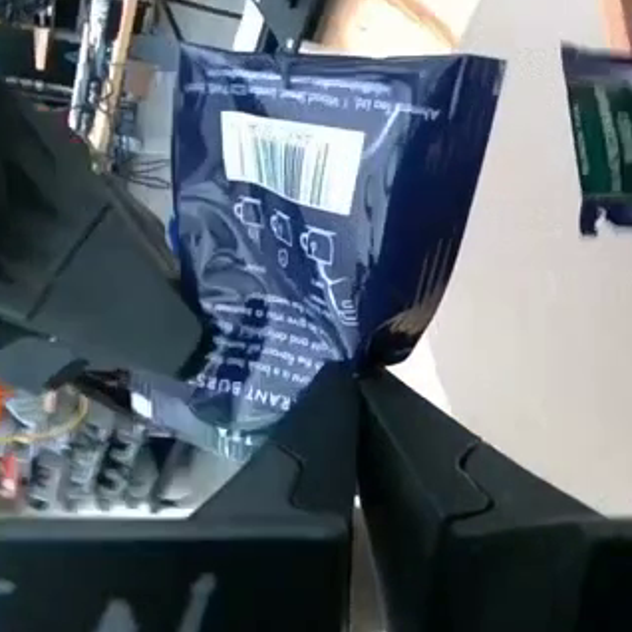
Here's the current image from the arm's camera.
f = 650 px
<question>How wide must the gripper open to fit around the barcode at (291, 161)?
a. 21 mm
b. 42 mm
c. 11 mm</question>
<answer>c</answer>
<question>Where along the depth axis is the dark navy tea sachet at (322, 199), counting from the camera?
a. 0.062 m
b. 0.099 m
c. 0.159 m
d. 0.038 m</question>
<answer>b</answer>
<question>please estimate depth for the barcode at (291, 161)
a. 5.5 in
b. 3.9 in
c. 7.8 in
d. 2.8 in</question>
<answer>b</answer>
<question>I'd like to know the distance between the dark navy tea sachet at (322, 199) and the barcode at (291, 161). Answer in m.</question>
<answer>0.008 m</answer>
